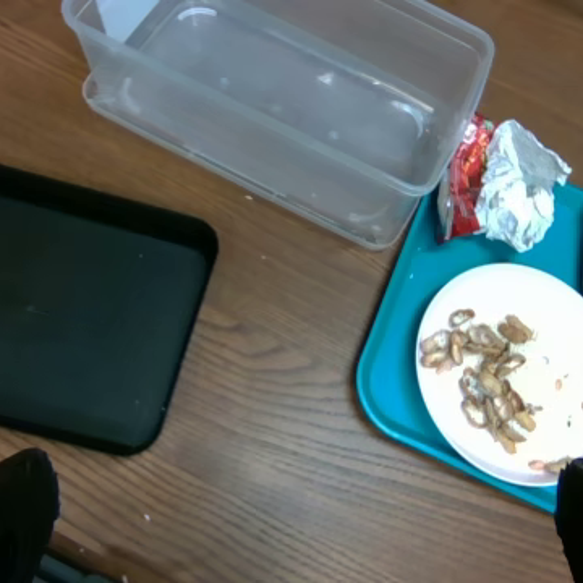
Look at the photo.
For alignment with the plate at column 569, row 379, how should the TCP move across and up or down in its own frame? right: 8.8 inches, down: 7.6 inches
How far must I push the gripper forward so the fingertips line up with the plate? 11.9 inches
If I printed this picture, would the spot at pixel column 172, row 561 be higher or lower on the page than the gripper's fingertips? lower
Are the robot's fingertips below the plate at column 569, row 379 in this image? yes
